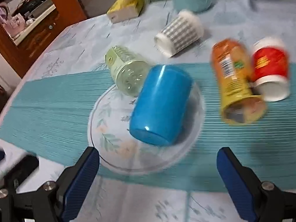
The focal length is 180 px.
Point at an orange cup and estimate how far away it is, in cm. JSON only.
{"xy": [236, 86], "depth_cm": 20.3}
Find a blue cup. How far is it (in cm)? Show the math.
Position in the image: (160, 104)
Endpoints: (137, 97), (185, 112)
Size in pixels = sqrt((185 - 137)^2 + (112 - 97)^2) = 50 px
True size ≈ 6.8 cm
Depth = focal length * true size / size in pixels = 180 * 6.8 / 50 = 24.5 cm
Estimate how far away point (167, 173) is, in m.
0.220
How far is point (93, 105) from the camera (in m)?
0.336
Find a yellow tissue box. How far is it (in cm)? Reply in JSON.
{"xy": [126, 8], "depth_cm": 51.1}
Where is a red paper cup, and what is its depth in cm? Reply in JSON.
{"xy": [270, 68], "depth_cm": 21.0}
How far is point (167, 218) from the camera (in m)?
0.182
